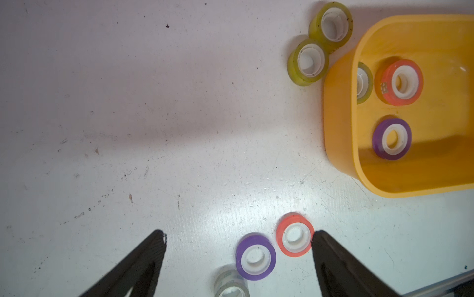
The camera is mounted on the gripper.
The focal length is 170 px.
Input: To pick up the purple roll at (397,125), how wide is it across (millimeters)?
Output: approximately 52 mm
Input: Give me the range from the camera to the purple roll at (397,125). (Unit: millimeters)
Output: approximately 223 mm
